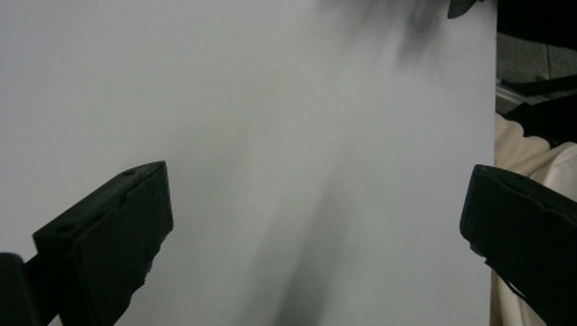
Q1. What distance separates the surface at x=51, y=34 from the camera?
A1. About 207 millimeters from the camera.

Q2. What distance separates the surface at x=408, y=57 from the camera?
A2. About 252 millimeters from the camera.

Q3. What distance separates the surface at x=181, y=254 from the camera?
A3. About 152 millimeters from the camera.

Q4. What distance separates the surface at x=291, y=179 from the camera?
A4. About 181 millimeters from the camera.

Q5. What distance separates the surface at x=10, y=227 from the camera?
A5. About 146 millimeters from the camera.

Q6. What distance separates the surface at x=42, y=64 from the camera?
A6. About 194 millimeters from the camera.

